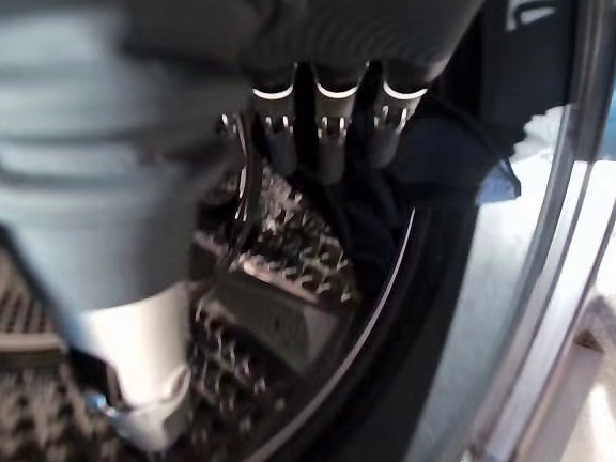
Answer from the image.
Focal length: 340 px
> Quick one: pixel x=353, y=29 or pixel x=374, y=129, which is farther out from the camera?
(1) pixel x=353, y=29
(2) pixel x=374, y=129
(2)
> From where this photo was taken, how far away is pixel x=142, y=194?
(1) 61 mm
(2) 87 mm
(1)
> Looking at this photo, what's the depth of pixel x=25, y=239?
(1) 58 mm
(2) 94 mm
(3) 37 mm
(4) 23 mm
(1)
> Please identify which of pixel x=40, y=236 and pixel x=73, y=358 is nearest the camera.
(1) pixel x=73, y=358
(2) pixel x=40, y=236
(2)
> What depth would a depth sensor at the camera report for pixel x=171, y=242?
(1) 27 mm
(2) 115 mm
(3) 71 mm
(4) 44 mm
(3)
